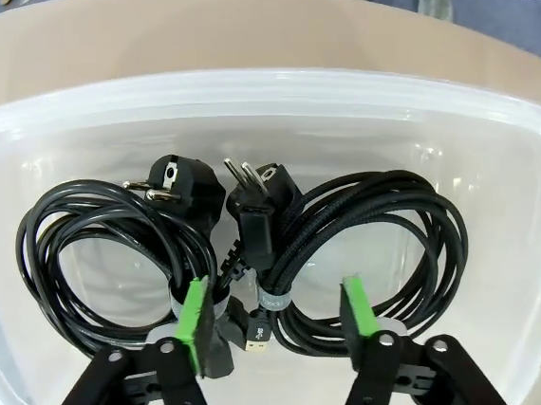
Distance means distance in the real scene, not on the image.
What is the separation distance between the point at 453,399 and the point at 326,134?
0.146 m

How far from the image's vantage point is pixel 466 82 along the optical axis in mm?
193

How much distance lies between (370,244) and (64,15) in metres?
0.259

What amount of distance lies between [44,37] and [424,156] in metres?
0.264

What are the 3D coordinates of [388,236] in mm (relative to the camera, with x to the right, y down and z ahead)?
(77, 22, 216)

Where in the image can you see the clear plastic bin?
[278,82]

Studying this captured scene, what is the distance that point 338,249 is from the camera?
8.61 inches

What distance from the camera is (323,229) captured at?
0.158m

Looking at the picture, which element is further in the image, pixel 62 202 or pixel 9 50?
pixel 9 50

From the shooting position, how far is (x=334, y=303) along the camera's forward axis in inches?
9.07

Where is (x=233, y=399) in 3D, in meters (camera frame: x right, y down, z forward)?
(-0.034, 0.177, 0.273)

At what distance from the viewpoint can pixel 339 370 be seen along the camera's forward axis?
26.2cm

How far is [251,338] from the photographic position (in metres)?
0.187

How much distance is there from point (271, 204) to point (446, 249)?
111mm

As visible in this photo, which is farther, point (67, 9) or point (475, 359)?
point (475, 359)

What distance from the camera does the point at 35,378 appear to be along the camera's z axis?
0.279 metres

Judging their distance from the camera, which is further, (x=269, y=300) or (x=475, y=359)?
(x=475, y=359)

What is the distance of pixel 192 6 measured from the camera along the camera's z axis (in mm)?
179
